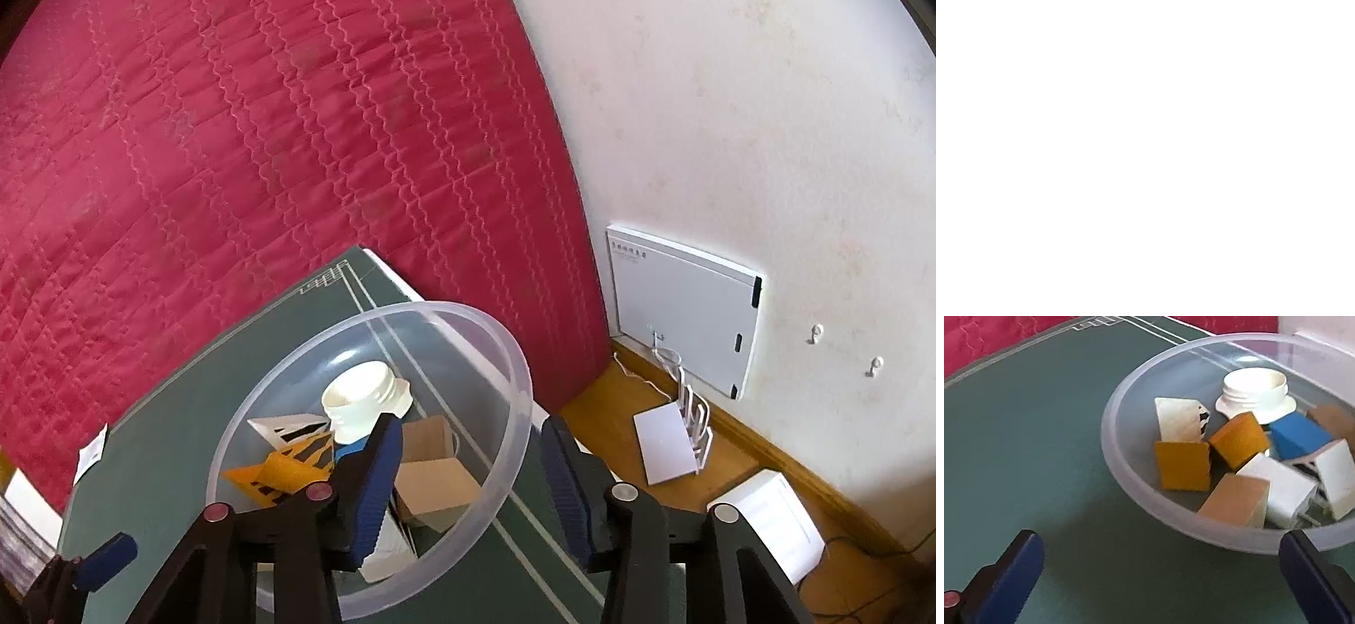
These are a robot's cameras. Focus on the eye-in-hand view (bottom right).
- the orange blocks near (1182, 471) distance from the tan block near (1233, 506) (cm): 4.0
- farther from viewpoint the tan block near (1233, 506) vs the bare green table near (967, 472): bare green table
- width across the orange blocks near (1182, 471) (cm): 3.1
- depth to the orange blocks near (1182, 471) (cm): 18.5
